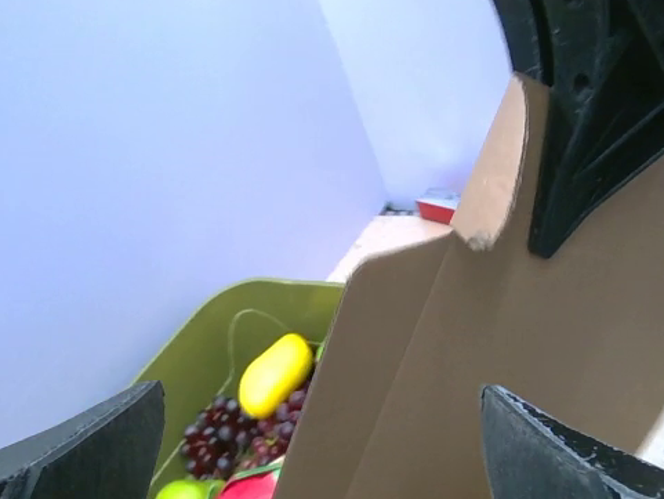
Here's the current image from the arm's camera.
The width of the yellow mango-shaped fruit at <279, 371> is 5.7 centimeters.
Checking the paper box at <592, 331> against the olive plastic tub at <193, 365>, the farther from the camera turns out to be the olive plastic tub.
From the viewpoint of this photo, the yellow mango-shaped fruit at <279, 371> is 63.1 centimeters away.
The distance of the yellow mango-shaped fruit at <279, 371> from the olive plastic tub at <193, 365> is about 12.7 centimeters.
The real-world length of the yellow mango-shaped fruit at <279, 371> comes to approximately 10.8 centimeters.
